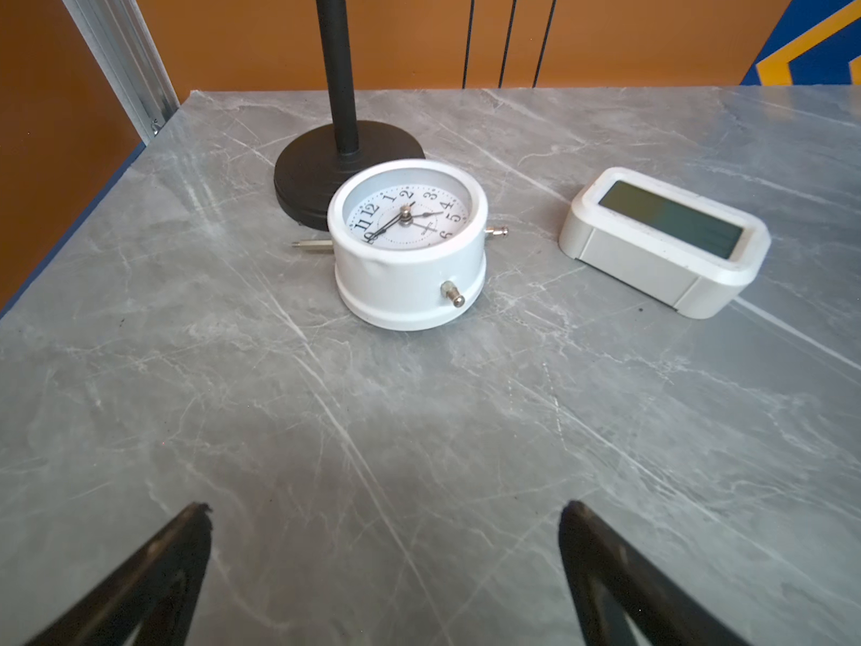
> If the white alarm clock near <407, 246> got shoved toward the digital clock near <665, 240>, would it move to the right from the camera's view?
yes
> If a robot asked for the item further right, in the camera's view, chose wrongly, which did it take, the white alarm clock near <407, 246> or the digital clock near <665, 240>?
the white alarm clock
